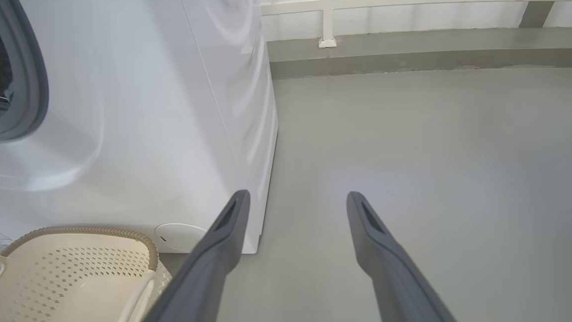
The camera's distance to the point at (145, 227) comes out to three hundred ninety millimetres.
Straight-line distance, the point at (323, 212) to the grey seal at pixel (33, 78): four hundred seventy millimetres.
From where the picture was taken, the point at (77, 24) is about one hundred eighty-nine millimetres away.
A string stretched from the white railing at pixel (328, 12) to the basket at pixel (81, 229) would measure nine hundred twenty-six millimetres.
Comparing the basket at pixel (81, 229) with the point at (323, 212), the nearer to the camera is the basket at pixel (81, 229).
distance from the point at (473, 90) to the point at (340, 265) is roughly seven hundred fifty-six millimetres
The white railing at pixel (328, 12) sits eight hundred fifty-six millimetres from the camera.
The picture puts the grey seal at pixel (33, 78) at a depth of two hundred thirty-four millimetres.
